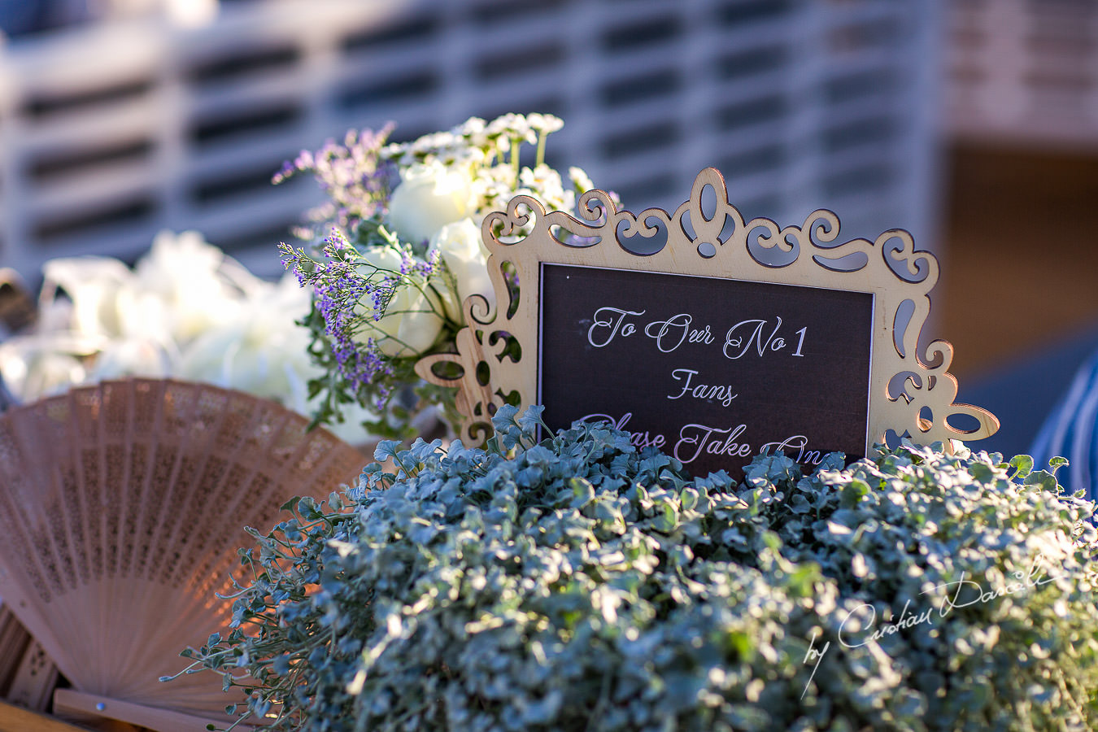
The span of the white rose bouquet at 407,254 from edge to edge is 0.179 m.
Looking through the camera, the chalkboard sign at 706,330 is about 0.587 m away.
